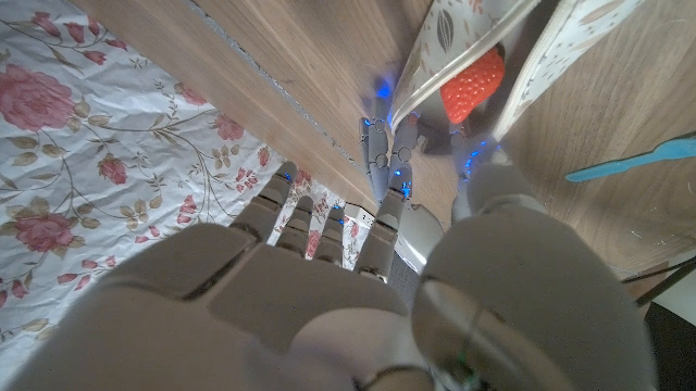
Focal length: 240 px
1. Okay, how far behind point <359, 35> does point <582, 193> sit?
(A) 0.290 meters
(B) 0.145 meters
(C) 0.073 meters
C
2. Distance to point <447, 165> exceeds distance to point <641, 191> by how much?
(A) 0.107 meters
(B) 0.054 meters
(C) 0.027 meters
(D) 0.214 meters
A
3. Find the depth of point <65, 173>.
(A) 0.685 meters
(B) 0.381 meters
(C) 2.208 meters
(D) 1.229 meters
B
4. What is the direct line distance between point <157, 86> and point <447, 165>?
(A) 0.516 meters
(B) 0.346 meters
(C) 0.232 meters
A
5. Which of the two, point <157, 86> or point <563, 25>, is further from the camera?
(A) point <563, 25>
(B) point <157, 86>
B
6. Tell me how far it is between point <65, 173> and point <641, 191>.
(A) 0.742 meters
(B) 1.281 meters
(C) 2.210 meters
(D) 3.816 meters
A
